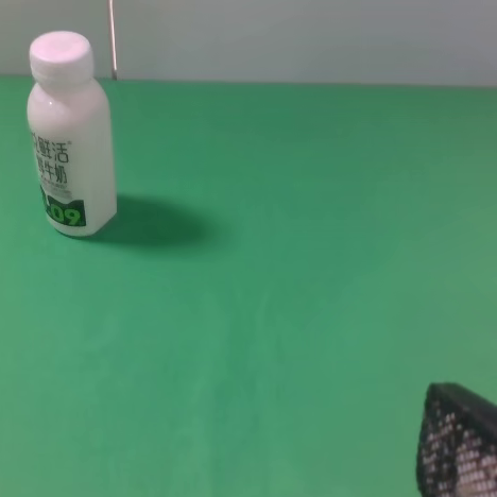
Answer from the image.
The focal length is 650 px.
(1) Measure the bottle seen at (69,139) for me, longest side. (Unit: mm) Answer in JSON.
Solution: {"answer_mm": 155}
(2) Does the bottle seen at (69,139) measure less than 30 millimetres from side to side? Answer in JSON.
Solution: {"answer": false}
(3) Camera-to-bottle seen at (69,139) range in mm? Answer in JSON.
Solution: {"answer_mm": 435}
